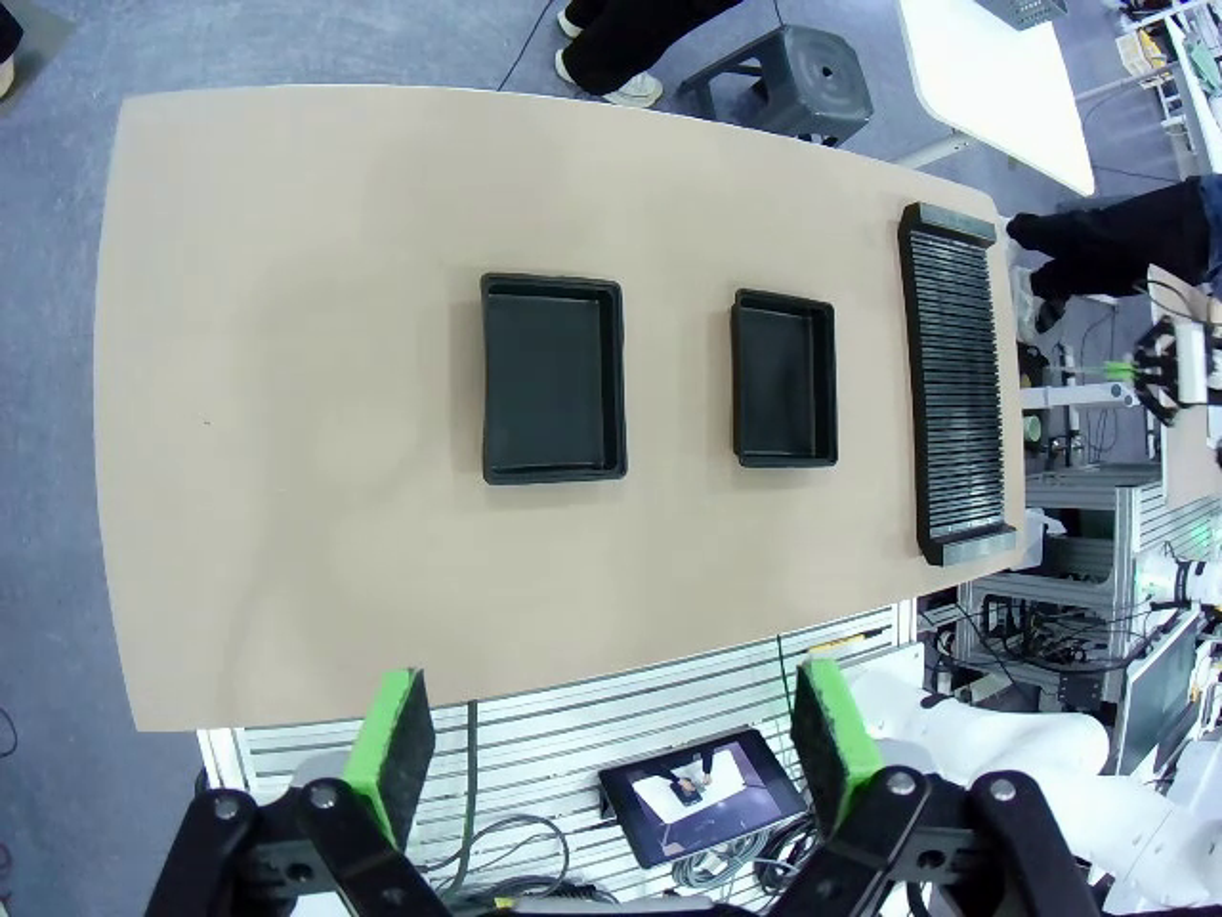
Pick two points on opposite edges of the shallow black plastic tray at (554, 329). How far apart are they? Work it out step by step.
True size ≈ 12.7 cm
Edge pixels: (488, 380), (622, 378)
Apparent size = √((622 − 488)² + (380 − 378)²) = 134 px
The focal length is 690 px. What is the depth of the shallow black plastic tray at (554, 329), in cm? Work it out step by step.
Depth = focal length × true size ÷ apparent size = 690 × 12.7 ÷ 134 = 65.4 cm
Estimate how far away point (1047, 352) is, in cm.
252.7
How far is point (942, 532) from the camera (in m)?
0.851
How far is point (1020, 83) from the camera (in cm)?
101.8
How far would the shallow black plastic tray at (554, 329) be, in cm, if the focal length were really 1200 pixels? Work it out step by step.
Depth = focal length × true size ÷ apparent size = 1200 × 12.7 ÷ 134 = 113.7 cm
